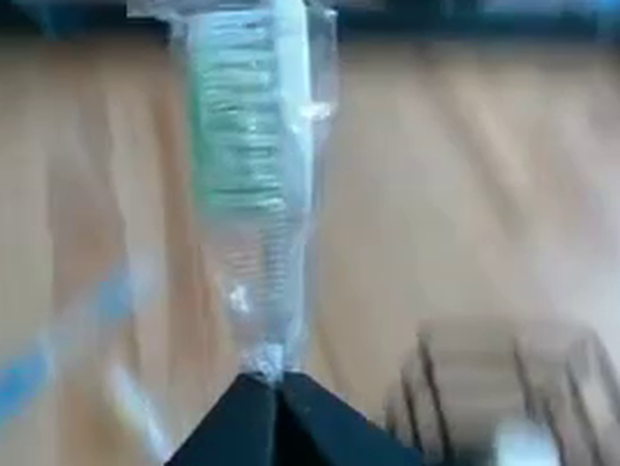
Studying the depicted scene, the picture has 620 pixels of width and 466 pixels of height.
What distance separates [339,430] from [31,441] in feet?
0.926

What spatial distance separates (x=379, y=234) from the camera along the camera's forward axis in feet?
1.550

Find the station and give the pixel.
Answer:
(522,411)

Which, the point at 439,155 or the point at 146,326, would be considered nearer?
the point at 146,326

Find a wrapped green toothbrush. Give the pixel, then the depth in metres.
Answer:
(247, 130), 0.119 metres

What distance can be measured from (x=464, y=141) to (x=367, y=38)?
0.405ft

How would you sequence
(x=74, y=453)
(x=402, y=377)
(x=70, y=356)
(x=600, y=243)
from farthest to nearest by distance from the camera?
(x=600, y=243) → (x=402, y=377) → (x=70, y=356) → (x=74, y=453)

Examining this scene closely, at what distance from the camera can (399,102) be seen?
1.879 ft

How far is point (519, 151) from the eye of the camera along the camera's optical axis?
1.845 feet

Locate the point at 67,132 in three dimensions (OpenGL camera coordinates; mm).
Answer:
(-157, 65, -476)

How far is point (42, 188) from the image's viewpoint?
437mm

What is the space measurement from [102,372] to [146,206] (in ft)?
0.398

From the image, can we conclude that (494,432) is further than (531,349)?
No

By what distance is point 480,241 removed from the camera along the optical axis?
0.487 metres

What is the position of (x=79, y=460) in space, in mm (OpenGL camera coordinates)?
(-104, -102, -324)

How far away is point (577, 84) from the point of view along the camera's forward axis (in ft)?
2.094

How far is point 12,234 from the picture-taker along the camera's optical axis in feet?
1.336

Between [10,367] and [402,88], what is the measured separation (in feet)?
1.188

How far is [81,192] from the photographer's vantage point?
1.447ft
